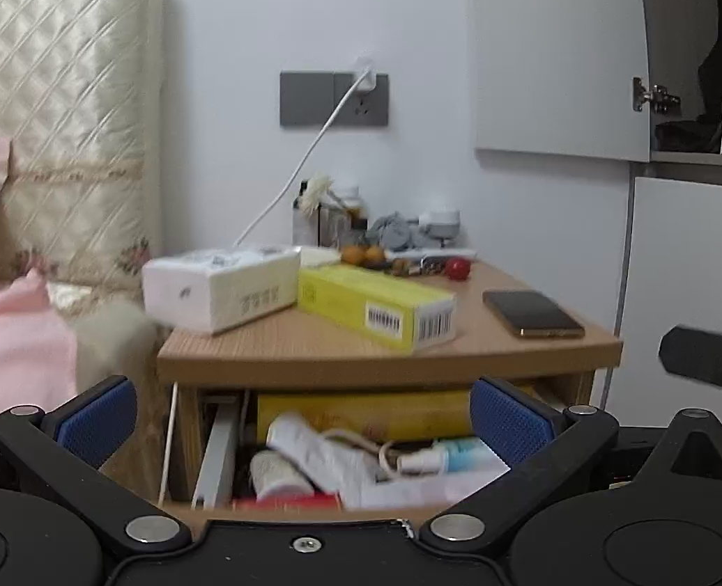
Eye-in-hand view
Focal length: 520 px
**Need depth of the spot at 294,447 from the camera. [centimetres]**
I'd estimate 41.6 centimetres.

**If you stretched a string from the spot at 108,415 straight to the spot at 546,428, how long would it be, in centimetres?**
Around 10.1 centimetres.

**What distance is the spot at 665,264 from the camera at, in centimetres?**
The camera is 79.4 centimetres from the spot at 665,264.

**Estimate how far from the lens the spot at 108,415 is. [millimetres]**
Roughly 114 millimetres from the viewpoint.

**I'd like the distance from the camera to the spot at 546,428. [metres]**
I'd say 0.105 metres.

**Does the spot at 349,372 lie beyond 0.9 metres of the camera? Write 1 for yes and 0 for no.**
0

